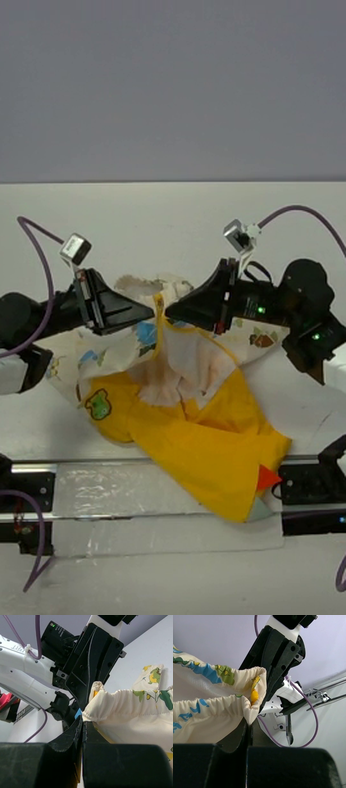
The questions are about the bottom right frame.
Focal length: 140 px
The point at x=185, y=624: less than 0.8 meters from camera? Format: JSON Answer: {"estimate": true}
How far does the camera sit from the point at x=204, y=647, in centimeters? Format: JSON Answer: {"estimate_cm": 64.2}
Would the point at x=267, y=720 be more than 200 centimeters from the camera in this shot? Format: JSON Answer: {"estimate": false}
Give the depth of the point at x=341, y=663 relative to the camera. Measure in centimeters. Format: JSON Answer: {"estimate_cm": 85.7}
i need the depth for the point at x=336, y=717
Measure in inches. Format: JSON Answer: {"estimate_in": 48.1}
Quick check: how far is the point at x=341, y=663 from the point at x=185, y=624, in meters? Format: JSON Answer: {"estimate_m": 0.855}
